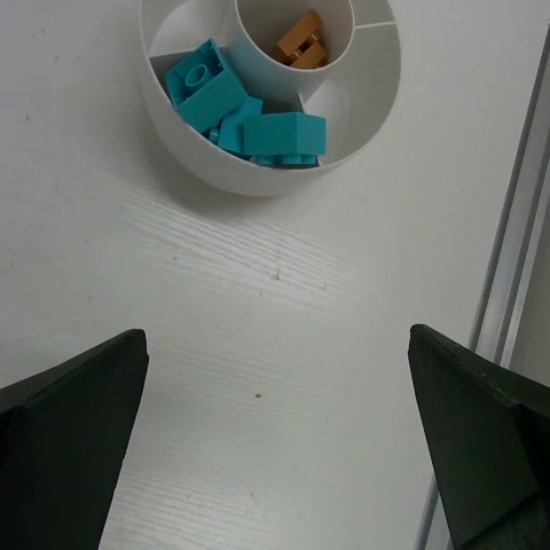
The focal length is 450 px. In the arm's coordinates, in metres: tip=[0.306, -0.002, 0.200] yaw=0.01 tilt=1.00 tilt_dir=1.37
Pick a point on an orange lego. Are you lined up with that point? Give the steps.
Orange lego: pixel (303, 39)
Going straight down, the gripper lands at: (208, 329)
Gap right in the picture ≈ 0.038 m
Gap up in the picture ≈ 0.161 m
Picture right, in the arm's axes = (cos(yaw), sin(yaw)) = (cos(0.01), sin(0.01)) = (1.000, 0.010)
Picture up, in the arm's axes = (-sin(yaw), cos(yaw)) = (-0.010, 1.000)
Move = gap right · picture right + gap up · picture up = 0.038 · (1.000, 0.010) + 0.161 · (-0.010, 1.000) = (0.036, 0.161) m
Target = tip + move = (0.306, -0.002) + (0.036, 0.161) = (0.342, 0.159) m
Length of the move = √(0.036² + 0.161²) = 0.165 m
Lined up (within 0.02 m)? 0.165 ≥ 0.02, so no
